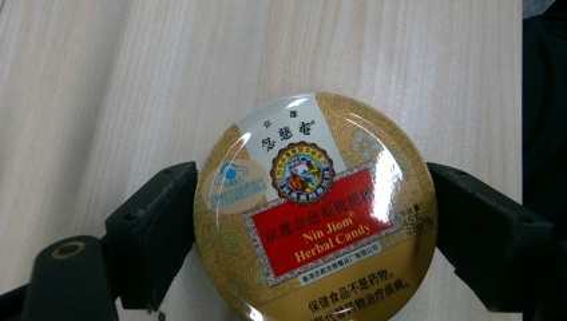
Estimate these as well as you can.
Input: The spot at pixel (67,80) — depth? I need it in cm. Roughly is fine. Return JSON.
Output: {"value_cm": 11}
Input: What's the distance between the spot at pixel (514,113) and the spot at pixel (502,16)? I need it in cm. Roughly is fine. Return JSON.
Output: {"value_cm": 4}
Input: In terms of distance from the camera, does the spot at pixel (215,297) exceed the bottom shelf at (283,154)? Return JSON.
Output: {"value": null}
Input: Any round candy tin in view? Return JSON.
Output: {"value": true}
